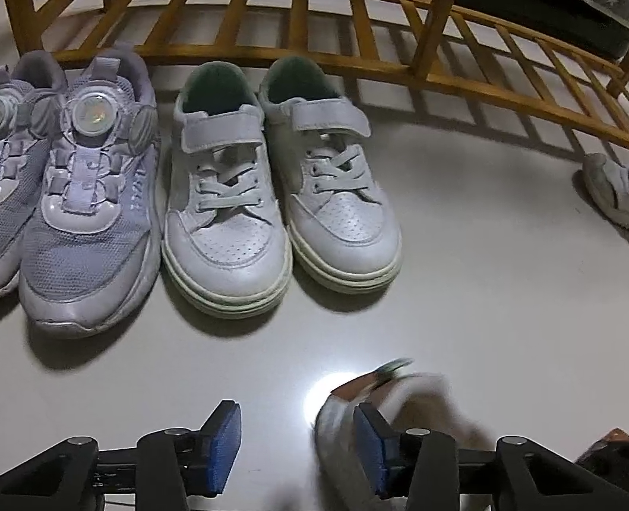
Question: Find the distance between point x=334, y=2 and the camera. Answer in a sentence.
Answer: It's roughly 55.2 centimeters from the lens.

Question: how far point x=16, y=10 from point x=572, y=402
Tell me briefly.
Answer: Estimated: 54.0 centimeters.

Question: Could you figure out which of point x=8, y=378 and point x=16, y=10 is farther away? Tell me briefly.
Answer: Farther: point x=16, y=10

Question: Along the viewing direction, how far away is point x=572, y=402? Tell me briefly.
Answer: 26.5 centimeters or so.

